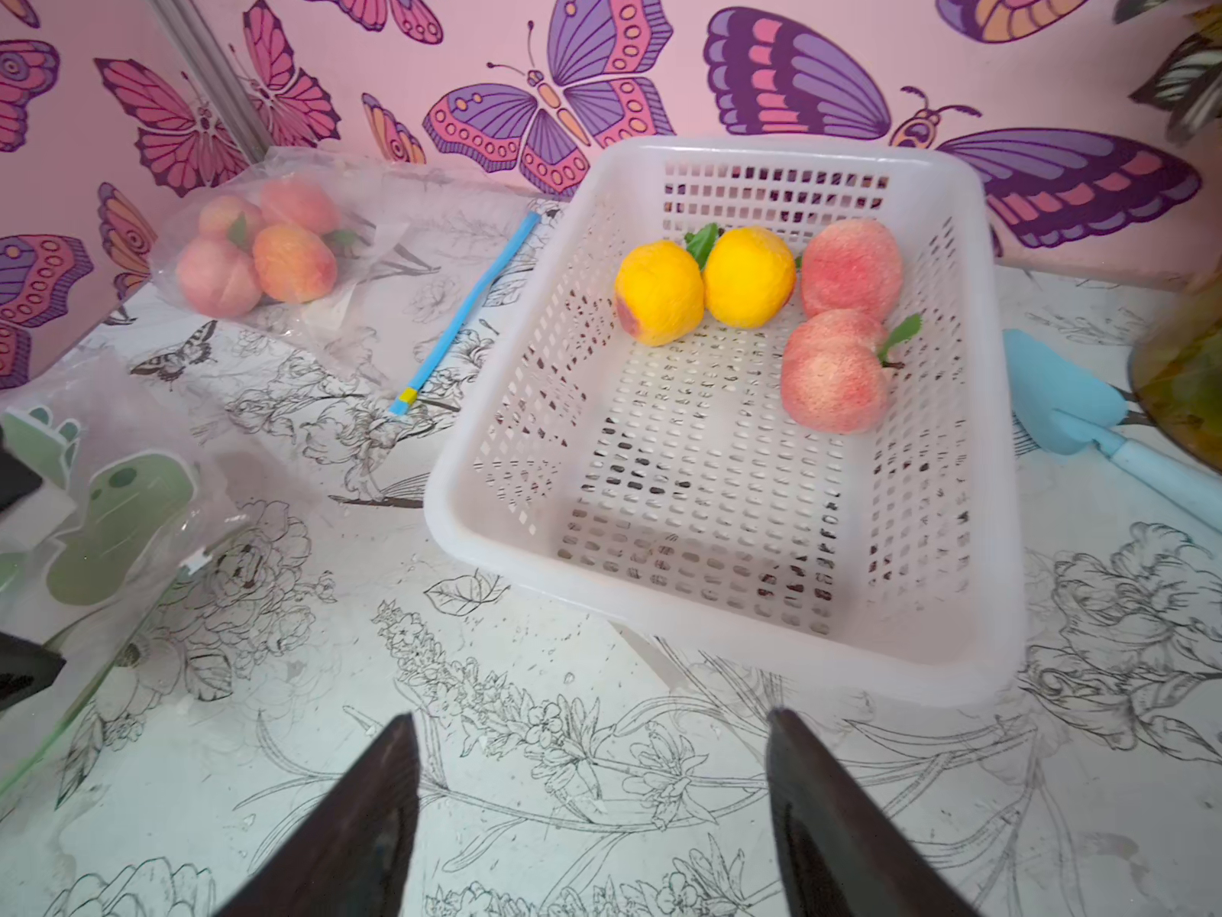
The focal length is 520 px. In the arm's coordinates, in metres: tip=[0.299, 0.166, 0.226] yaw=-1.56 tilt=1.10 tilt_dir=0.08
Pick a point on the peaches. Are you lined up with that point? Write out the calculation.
Peaches: pixel (835, 374)
Spot straight below the gripper: (652, 817)
Error right in the image ≈ 0.129 m
Error up in the image ≈ 0.208 m
Image right, in the arm's axes = (cos(yaw), sin(yaw)) = (cos(-1.56), sin(-1.56)) = (0.011, -1.000)
Image up, in the arm's axes = (-sin(yaw), cos(yaw)) = (1.000, 0.011)
Move = error right · image right + error up · image up = 0.129 · (0.011, -1.000) + 0.208 · (1.000, 0.011) = (0.209, -0.127) m
Goal = tip + move = (0.299, 0.166) + (0.209, -0.127) = (0.508, 0.039) m
Length of the move = √(0.209² + (-0.127)²) = 0.245 m
Lined up (within 0.02 m)? 0.245 ≥ 0.02, so no
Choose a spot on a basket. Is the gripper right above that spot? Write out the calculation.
Basket: pixel (926, 633)
Spot straight below the gripper: (652, 817)
Error right in the image ≈ 0.129 m
Error up in the image ≈ 0.061 m
Image right, in the arm's axes = (cos(yaw), sin(yaw)) = (cos(-1.56), sin(-1.56)) = (0.011, -1.000)
Image up, in the arm's axes = (-sin(yaw), cos(yaw)) = (1.000, 0.011)
Move = error right · image right + error up · image up = 0.129 · (0.011, -1.000) + 0.061 · (1.000, 0.011) = (0.062, -0.128) m
Goal = tip + move = (0.299, 0.166) + (0.062, -0.128) = (0.361, 0.038) m
Length of the move = √(0.062² + (-0.128)²) = 0.142 m
Lined up (within 0.02 m)? 0.142 ≥ 0.02, so no
